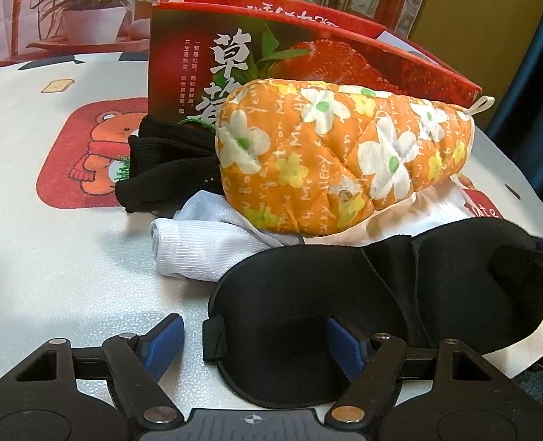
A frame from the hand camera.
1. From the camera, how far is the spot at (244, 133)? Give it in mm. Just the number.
158
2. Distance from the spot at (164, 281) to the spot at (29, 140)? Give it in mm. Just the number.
216
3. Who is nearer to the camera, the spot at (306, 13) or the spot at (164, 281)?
spot at (164, 281)
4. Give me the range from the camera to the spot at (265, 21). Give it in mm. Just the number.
194
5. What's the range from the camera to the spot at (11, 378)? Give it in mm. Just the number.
56
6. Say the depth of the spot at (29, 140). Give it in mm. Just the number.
237
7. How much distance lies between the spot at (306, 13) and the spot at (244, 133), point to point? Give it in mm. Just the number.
333
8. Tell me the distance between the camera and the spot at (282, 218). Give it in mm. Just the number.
173
